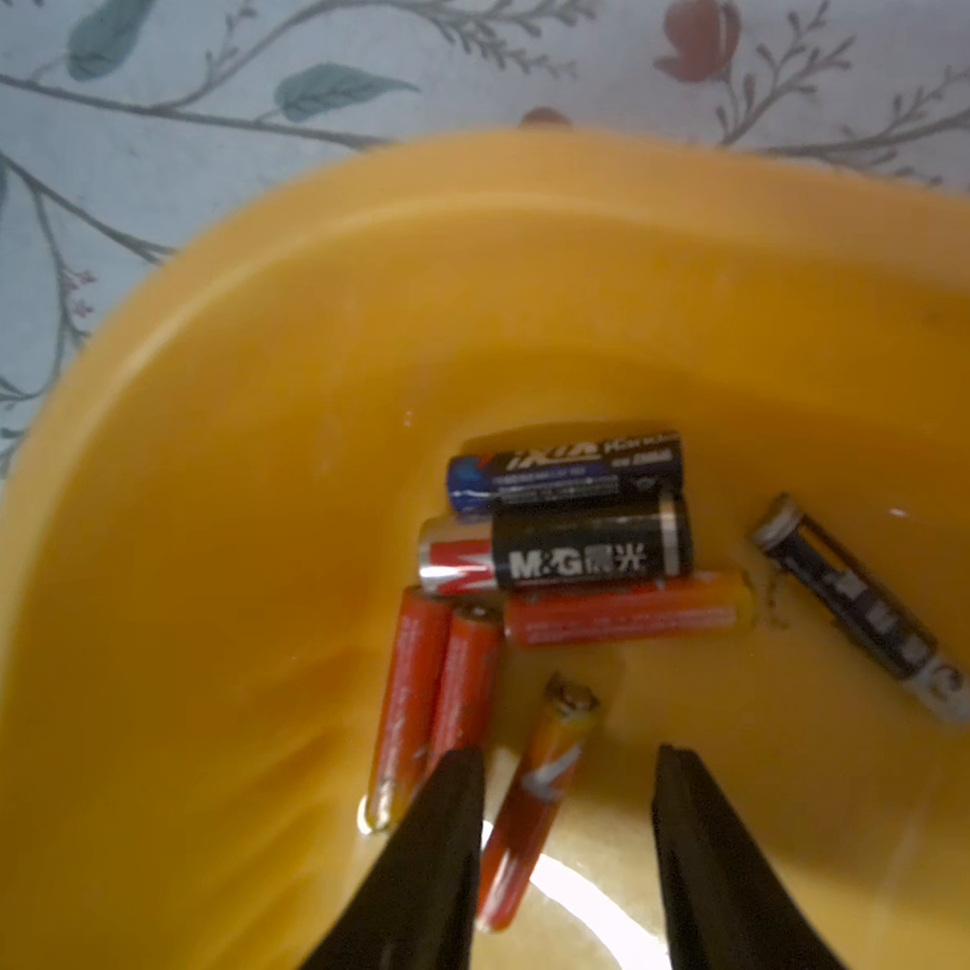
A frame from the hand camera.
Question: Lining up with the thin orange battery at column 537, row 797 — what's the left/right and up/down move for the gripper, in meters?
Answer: 0.006 left; 0.007 down

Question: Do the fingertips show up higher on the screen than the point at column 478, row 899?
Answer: yes

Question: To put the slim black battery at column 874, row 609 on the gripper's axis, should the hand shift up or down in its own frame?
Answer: up

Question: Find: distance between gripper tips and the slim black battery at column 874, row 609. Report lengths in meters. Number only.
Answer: 0.059

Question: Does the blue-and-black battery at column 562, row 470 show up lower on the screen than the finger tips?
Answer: no

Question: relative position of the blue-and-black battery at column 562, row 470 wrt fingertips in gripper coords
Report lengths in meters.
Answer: 0.002 left; 0.046 up; 0.023 forward

